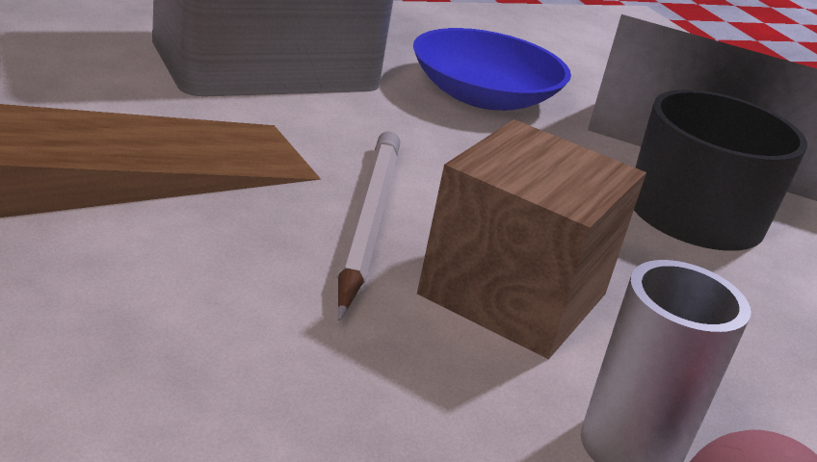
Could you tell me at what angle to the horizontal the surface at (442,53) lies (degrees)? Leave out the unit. 47
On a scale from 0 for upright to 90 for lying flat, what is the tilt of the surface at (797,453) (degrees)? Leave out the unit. 82
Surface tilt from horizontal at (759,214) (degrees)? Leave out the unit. 87
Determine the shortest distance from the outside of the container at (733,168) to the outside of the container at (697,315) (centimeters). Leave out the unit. 11.5
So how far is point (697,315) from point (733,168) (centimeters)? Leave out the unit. 11.9
